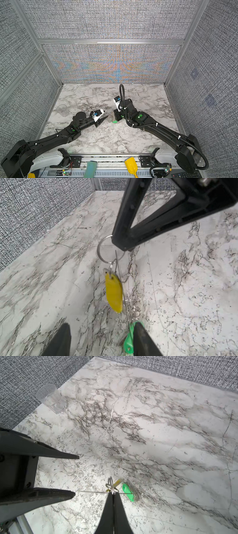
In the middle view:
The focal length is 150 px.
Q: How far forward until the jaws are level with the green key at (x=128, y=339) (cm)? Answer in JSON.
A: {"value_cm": 9.4}
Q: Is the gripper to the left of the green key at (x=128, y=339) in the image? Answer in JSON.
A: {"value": true}
